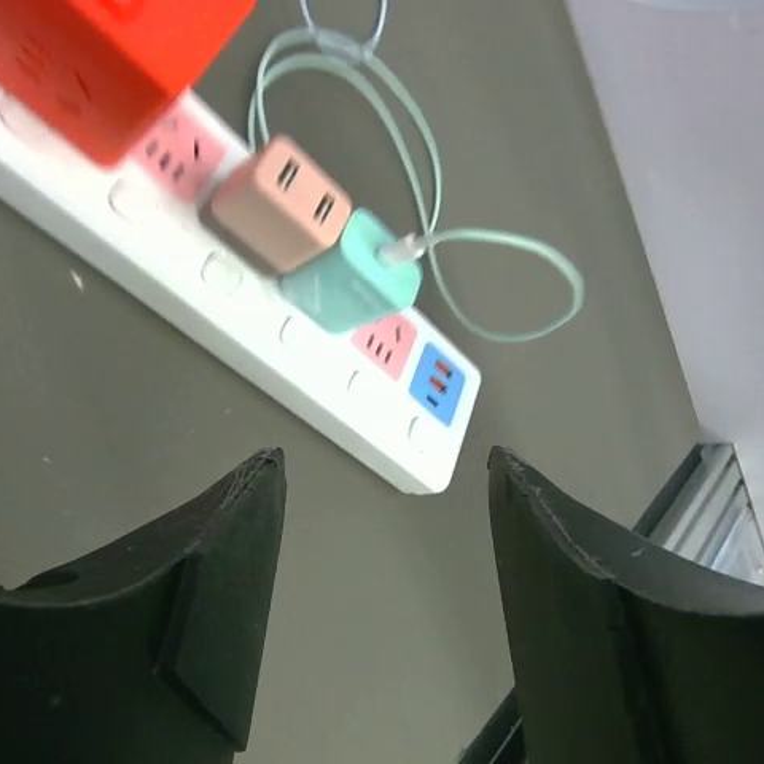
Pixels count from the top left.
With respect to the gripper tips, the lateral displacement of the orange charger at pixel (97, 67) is 9cm to the left.
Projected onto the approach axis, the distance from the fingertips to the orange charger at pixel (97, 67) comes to 11cm.
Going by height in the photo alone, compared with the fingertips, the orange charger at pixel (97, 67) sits higher.
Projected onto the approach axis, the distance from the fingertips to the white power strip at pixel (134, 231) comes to 11cm.
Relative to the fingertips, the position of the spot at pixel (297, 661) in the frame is lower.
